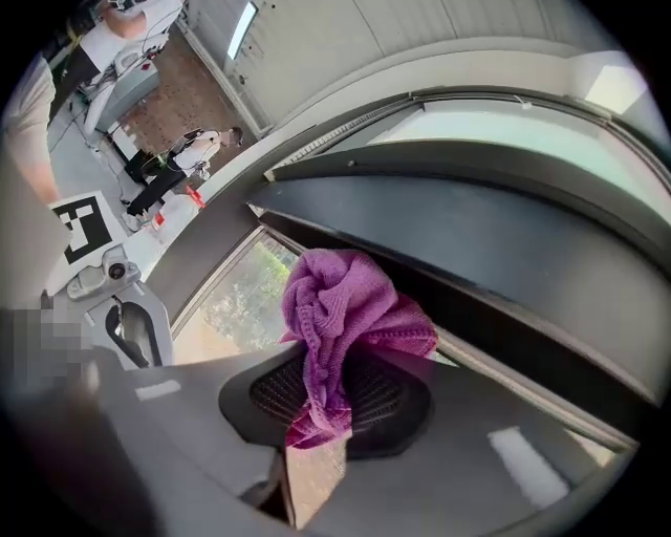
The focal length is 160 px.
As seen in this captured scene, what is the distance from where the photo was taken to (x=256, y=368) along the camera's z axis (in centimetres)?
6.0

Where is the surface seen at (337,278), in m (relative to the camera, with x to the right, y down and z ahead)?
(0.003, 0.007, 0.096)

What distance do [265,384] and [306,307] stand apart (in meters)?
0.047

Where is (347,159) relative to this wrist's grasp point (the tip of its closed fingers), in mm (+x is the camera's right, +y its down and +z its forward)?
(22, -162, 38)

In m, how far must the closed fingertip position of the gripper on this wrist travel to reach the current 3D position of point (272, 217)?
0.289

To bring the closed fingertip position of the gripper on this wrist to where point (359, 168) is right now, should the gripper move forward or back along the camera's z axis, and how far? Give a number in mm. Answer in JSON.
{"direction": "forward", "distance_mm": 35}

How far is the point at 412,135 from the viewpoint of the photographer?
0.328 meters

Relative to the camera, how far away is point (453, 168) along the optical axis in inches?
3.27

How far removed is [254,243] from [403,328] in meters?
0.375

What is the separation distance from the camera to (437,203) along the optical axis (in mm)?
85

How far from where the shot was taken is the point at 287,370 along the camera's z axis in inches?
2.80

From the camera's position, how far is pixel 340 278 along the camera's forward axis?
0.096 m

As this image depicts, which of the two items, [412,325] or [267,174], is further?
[267,174]

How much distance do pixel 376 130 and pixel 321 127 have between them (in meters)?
0.180

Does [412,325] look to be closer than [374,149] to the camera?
Yes

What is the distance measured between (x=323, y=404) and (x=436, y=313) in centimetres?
10.0

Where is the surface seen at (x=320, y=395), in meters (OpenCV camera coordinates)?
(-0.008, 0.083, 0.085)

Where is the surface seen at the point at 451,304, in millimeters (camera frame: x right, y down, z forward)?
(84, 27, 95)

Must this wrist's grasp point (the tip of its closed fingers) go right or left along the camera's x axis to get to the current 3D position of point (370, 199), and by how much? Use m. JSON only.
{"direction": "right", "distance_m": 0.037}

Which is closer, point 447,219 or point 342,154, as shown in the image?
point 447,219

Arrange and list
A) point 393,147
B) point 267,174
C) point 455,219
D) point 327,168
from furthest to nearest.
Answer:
1. point 267,174
2. point 327,168
3. point 393,147
4. point 455,219

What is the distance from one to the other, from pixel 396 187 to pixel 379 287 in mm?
81

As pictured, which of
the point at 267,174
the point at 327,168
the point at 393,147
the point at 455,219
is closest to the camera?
the point at 455,219

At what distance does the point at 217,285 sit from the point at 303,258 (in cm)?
36.2

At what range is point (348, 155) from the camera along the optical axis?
0.140 metres

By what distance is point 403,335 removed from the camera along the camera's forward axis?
8.2cm

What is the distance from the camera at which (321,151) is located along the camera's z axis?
32.9 cm
